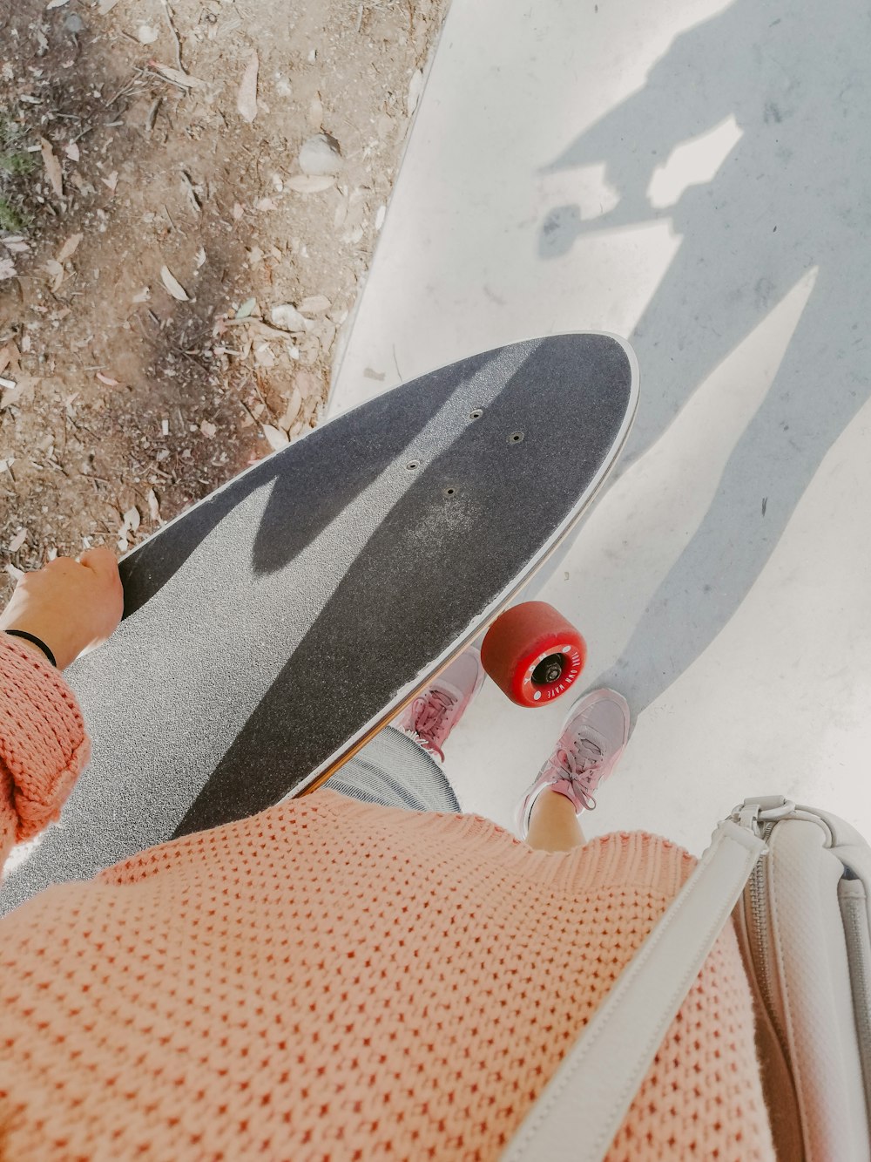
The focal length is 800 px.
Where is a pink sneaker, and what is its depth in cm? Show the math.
Position in the image: (582, 753)
Opposite edges: (523, 838), (622, 695)
Span in the image = √((622 − 523)² + (838 − 695)²) = 174 px
Real span ≈ 20.9 cm
Distance = focal length × real span / span in the image = 800 × 20.9 / 174 = 96.1 cm
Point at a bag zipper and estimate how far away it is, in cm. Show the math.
Position in the image: (759, 907)
Opposite edges: (758, 802), (787, 1060)
Span in the image = √((787 − 758)² + (1060 − 802)²) = 260 px
Real span ≈ 16.5 cm
Distance = focal length × real span / span in the image = 800 × 16.5 / 260 = 50.8 cm
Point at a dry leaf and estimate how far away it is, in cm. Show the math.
Position in the image: (249, 91)
Opposite edges: (246, 119), (253, 52)
Span in the image = √((253 − 246)² + (119 − 52)²) = 67 px
Real span ≈ 8.9 cm
Distance = focal length × real span / span in the image = 800 × 8.9 / 67 = 106.3 cm
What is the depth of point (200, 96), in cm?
105.2
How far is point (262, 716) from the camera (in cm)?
84.5
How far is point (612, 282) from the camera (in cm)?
99.8
